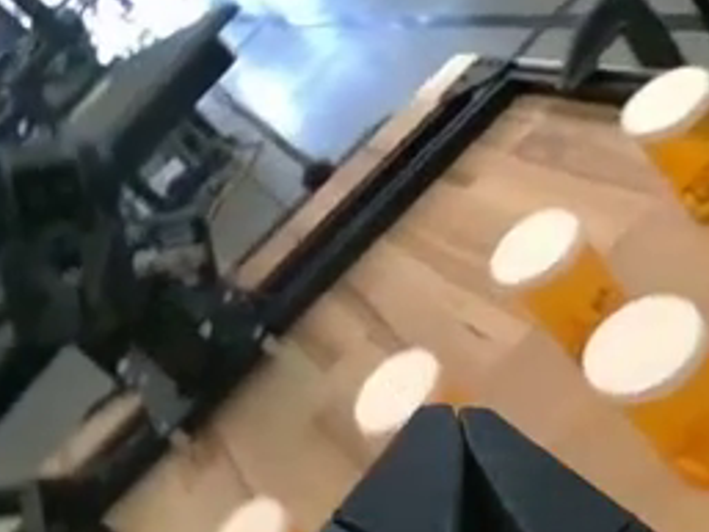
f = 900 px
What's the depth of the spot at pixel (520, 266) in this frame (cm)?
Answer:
40.0
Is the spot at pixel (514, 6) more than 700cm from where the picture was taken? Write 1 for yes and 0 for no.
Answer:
0
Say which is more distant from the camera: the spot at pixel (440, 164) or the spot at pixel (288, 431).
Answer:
spot at pixel (440, 164)
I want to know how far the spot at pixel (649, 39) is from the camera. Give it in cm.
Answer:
70.2
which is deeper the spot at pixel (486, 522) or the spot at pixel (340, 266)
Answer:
spot at pixel (340, 266)
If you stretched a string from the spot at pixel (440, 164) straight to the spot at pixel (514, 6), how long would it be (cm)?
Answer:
256.9
